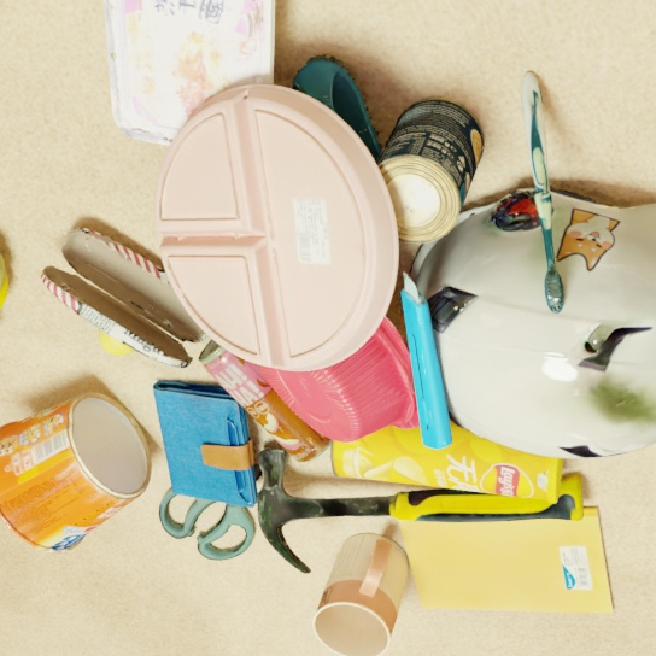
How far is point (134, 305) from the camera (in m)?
1.001
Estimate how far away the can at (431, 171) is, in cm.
85.7
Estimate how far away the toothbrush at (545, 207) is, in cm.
82.4
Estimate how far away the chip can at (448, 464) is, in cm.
104.4
